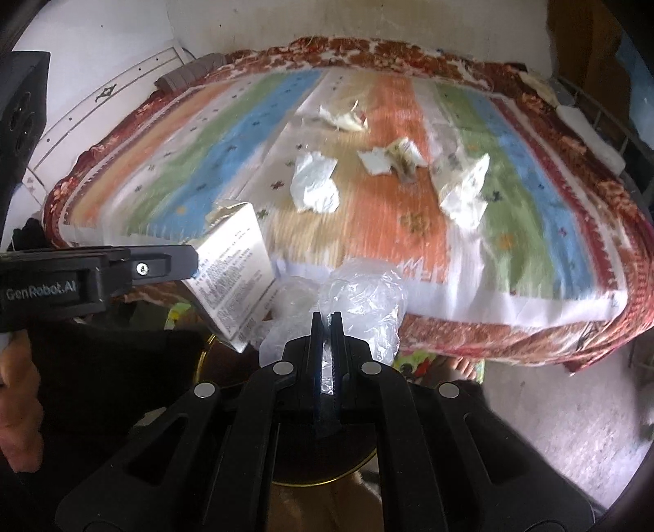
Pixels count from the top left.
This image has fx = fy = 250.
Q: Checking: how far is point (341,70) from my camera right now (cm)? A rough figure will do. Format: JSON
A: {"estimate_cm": 73}
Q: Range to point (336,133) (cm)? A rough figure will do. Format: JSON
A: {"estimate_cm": 44}
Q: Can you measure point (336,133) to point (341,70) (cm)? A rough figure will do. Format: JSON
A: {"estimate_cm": 54}
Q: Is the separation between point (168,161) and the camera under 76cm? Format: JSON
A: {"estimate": true}
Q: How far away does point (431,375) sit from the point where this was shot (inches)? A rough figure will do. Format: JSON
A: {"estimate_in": 17}
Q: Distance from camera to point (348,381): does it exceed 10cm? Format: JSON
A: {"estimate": false}
